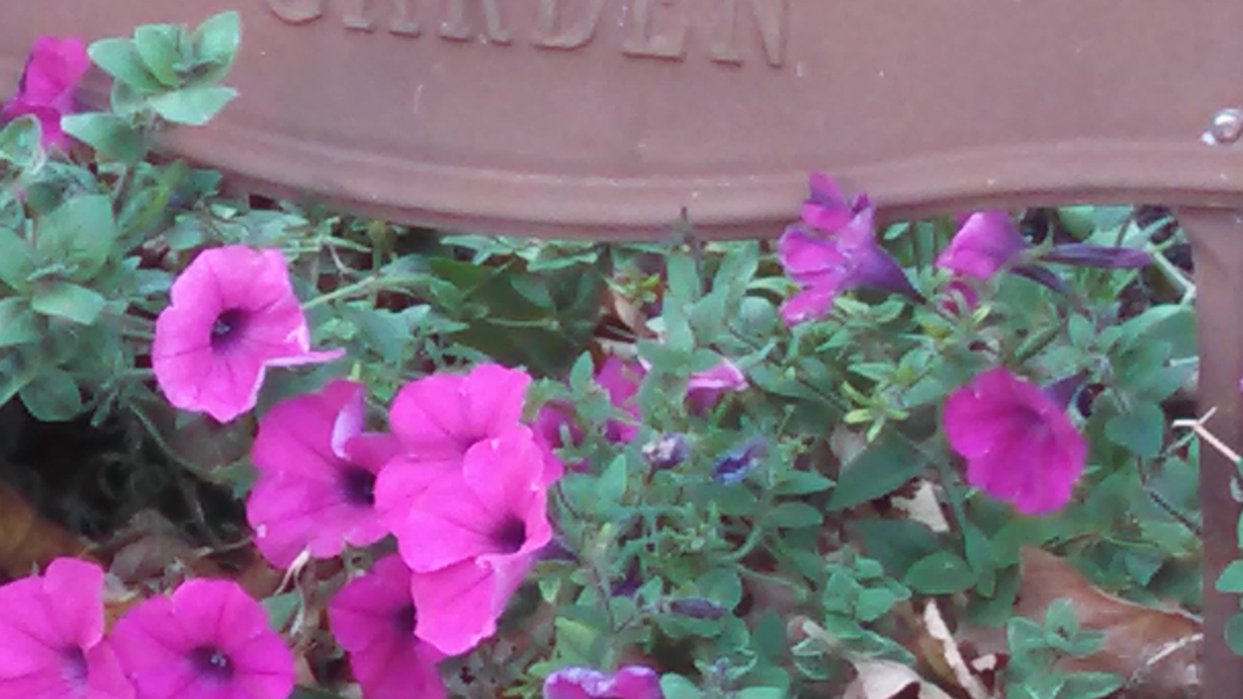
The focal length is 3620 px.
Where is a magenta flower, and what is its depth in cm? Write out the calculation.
Location: (476, 538)
Endpoints: (430, 643), (525, 427)
Apparent size = sqrt((525 - 430)^2 + (643 - 427)^2) = 236 px
Real size: about 5.5 cm
Depth = focal length * real size / apparent size = 3620 * 5.5 / 236 = 84.4 cm
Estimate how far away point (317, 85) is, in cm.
94.0
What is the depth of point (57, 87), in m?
0.925
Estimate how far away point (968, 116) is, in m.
0.903
